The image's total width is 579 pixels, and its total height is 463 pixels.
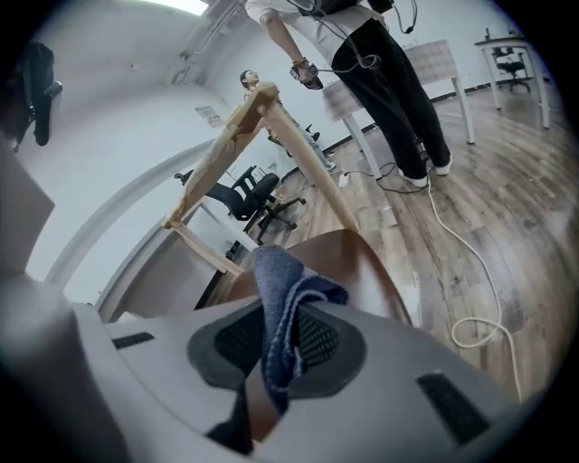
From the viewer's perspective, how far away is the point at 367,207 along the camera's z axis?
80.8 cm

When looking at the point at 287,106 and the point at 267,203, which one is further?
the point at 287,106

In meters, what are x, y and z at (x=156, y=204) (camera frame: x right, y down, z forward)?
(-1.405, -0.305, 1.186)

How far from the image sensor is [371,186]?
3.014 feet

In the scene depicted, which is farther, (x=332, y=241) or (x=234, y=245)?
(x=234, y=245)

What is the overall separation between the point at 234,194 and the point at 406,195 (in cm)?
147.8

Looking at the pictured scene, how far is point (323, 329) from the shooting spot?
2.53 inches

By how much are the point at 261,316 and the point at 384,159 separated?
153.3cm

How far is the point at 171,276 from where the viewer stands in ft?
3.767

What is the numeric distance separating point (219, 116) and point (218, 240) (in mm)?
2377

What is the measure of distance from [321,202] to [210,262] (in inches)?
55.41

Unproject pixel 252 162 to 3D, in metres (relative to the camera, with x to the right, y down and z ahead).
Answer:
(-0.585, -1.331, 2.412)

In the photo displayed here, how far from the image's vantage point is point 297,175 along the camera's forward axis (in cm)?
258.1

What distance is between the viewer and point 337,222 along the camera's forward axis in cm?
91.5

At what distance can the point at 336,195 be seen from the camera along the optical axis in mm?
206

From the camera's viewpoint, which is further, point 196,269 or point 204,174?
point 196,269

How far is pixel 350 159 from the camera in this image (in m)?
1.509

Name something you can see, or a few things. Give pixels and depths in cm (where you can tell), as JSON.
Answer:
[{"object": "cloth", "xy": [279, 307], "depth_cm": 8.4}, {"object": "seat", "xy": [335, 257], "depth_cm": 21.1}, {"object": "white cable", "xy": [481, 259]}]
